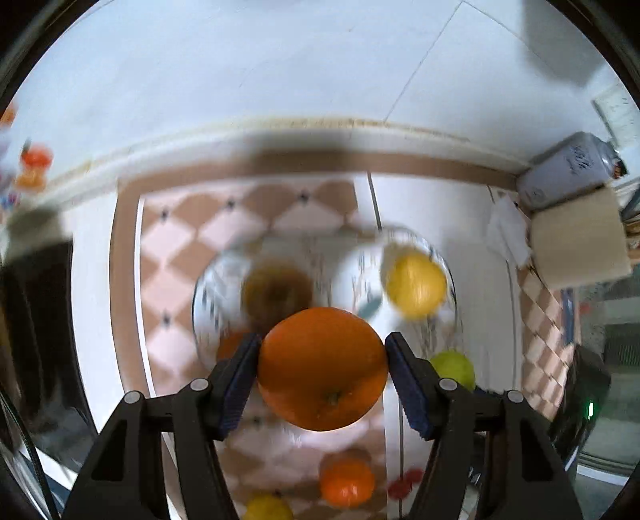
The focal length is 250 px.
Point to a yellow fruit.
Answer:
[268,510]

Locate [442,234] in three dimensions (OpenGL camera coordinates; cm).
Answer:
(16.4, 5.0, -30.2)

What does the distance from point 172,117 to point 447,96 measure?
30.5cm

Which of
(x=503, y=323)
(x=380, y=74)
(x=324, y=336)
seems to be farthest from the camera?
(x=503, y=323)

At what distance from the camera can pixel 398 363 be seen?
0.09m

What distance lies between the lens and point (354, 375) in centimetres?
9.2

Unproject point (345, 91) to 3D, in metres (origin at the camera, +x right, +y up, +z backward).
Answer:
(0.024, 0.185, -0.202)

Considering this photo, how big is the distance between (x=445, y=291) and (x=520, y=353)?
260 mm

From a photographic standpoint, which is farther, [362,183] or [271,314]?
[362,183]

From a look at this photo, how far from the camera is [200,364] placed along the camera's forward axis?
0.765 ft

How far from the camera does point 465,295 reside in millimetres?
295

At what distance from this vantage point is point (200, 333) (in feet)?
0.70

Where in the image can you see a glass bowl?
(208, 296)

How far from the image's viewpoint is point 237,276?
0.796ft

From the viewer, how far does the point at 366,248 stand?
0.27 m

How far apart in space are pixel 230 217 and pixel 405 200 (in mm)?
219

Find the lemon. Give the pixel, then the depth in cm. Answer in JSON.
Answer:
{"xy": [416, 283], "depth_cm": 21.8}

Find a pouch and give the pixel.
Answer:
(568, 169)

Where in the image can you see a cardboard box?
(576, 243)

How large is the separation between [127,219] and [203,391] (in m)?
0.29

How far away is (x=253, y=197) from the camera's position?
27.0 centimetres

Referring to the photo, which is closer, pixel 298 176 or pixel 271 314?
pixel 271 314
